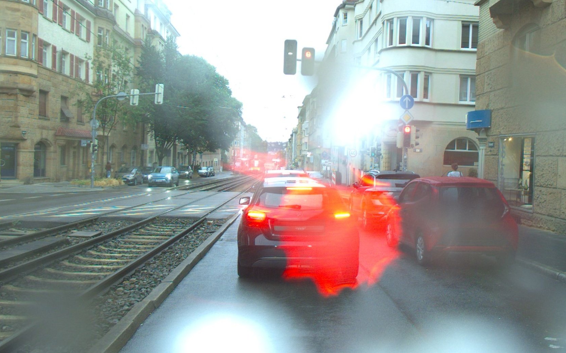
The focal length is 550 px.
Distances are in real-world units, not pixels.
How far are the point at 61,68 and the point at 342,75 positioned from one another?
28.1m

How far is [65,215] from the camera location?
15651mm

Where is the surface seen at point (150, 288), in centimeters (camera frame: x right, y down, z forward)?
(-171, 137, 714)

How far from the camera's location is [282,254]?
7541mm

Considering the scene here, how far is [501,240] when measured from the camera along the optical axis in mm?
8926

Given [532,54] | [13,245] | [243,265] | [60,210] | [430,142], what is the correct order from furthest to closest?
[430,142], [60,210], [532,54], [13,245], [243,265]

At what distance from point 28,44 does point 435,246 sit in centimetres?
3271

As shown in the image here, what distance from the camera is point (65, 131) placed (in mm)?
40506

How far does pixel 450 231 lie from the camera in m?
8.93

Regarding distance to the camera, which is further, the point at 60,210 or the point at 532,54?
the point at 60,210

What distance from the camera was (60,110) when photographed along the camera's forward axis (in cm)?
4034

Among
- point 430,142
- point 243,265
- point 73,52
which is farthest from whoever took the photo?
point 73,52

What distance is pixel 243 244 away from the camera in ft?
24.9

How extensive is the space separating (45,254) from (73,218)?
510cm

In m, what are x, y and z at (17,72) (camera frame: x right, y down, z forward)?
(-16.23, -6.06, 33.84)

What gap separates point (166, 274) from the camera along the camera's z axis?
317 inches

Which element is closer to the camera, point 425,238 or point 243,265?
point 243,265

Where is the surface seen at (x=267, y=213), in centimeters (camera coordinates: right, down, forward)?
(-21, 48, 757)

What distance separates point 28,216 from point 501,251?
12775mm

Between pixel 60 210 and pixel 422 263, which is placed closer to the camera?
pixel 422 263

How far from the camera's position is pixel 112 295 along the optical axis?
6899 millimetres

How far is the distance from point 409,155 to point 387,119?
2614 mm

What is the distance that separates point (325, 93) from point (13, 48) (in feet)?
147
